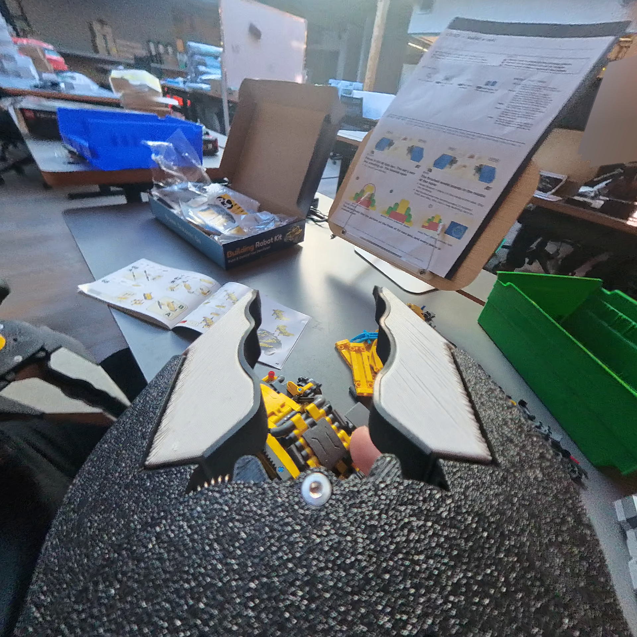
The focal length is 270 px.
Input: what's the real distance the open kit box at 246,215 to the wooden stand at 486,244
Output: about 51.4 cm
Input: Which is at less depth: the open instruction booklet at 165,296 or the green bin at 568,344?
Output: the green bin
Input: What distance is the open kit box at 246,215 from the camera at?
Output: about 64.8 cm
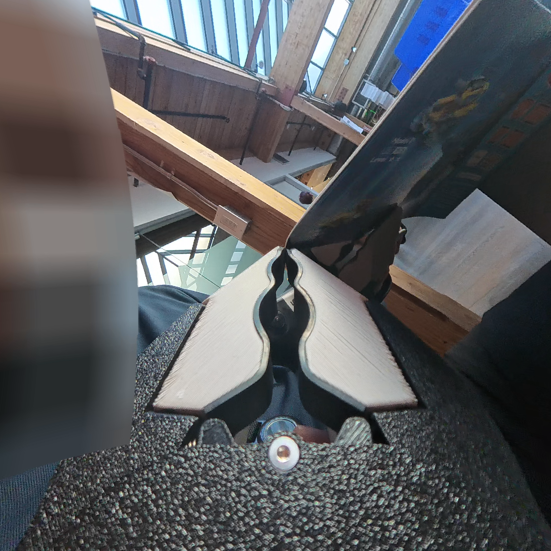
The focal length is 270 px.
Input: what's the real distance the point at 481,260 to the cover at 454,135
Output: about 178.8 cm
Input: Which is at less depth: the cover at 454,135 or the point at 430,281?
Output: the cover at 454,135
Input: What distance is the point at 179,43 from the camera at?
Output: about 351.9 cm
